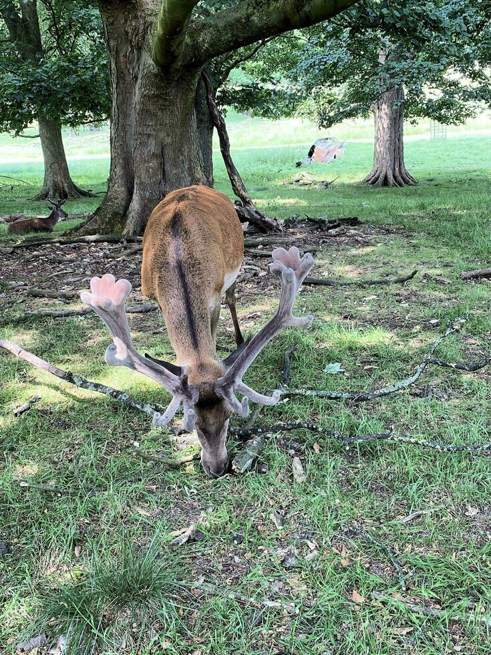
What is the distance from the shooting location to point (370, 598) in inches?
84.7

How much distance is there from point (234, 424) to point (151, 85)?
5.03m

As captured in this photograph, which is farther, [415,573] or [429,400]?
[429,400]

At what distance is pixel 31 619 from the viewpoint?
6.87 ft

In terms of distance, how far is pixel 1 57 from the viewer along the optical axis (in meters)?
12.4

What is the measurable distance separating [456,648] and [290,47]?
15594 mm

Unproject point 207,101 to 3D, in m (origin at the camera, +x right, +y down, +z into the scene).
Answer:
(-0.57, -3.36, 8.09)

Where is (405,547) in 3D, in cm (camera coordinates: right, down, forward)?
(70, 96, 237)

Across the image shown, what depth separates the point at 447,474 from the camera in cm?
276

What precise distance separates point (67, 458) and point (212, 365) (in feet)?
3.41

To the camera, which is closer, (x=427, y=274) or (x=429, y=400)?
(x=429, y=400)

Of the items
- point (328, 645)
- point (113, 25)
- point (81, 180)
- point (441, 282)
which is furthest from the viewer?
point (81, 180)

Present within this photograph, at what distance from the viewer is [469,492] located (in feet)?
8.66

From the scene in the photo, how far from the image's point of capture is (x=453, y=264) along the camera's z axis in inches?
240

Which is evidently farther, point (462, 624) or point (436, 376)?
point (436, 376)

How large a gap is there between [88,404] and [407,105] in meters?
14.2

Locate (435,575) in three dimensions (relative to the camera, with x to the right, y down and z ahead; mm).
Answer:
(772, 1007, 2215)

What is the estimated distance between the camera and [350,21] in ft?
26.3

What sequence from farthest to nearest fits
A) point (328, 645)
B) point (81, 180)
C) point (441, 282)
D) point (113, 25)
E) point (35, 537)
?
point (81, 180) > point (113, 25) > point (441, 282) > point (35, 537) > point (328, 645)

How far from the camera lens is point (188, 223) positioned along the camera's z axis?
3367 millimetres

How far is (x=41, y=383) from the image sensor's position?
3.85 m

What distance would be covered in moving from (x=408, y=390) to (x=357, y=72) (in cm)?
1163

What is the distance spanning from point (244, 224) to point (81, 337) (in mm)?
3928
